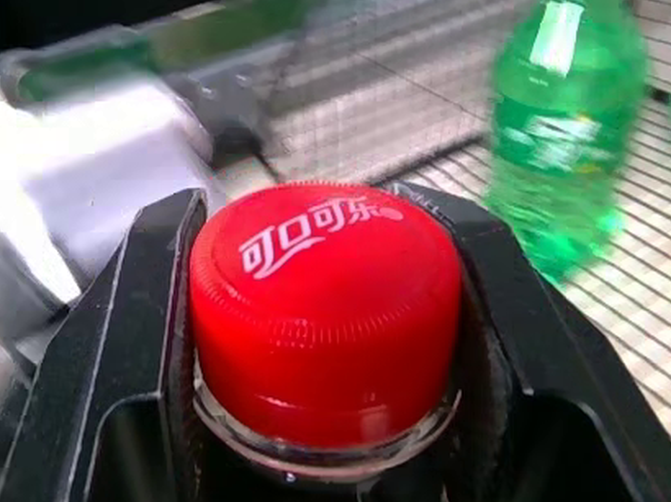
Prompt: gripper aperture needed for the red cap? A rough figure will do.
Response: 0.03 meters.

